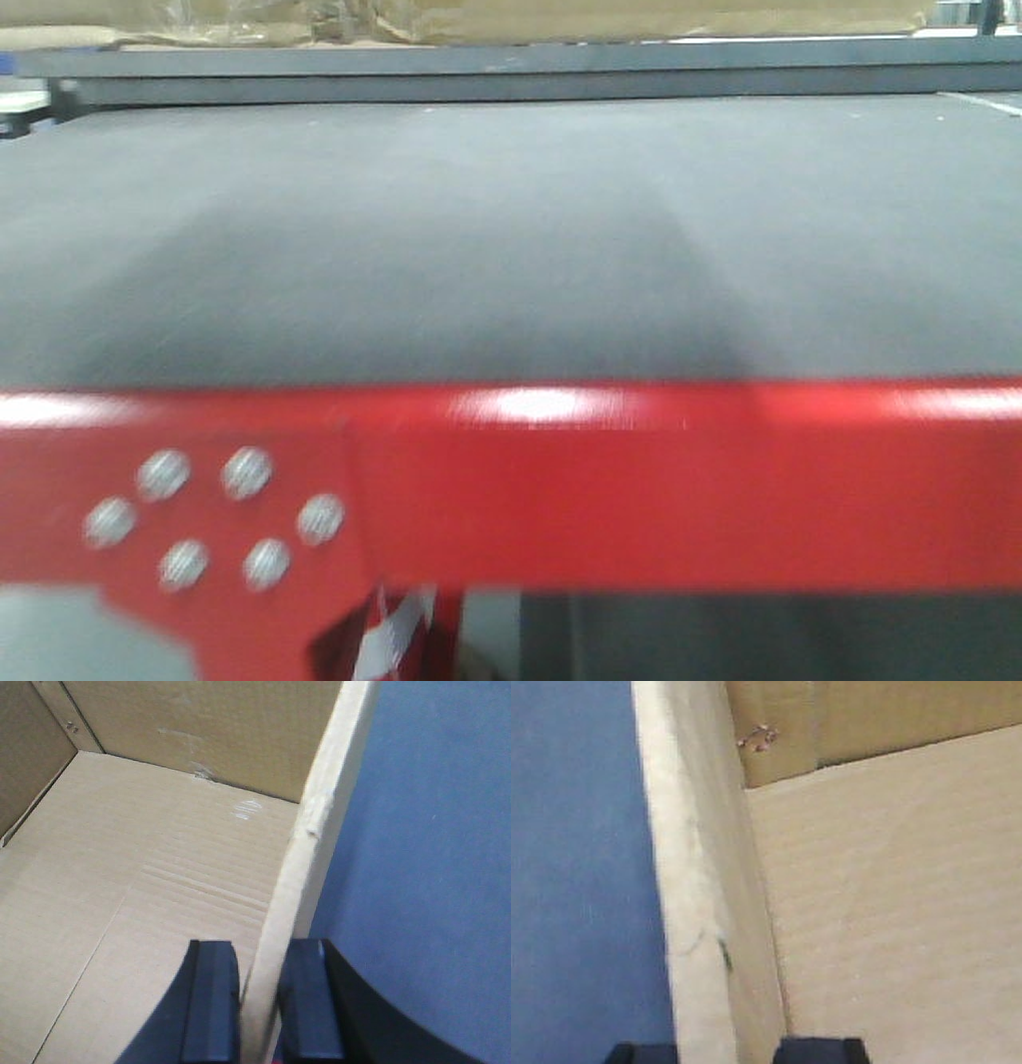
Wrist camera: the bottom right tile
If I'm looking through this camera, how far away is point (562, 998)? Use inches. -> about 17.2in
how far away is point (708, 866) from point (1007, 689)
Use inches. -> about 9.8in
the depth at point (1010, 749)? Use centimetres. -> about 33.7cm
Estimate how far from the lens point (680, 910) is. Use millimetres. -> about 102mm
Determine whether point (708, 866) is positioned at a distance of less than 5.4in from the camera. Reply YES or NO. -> YES
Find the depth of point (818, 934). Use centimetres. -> about 30.9cm
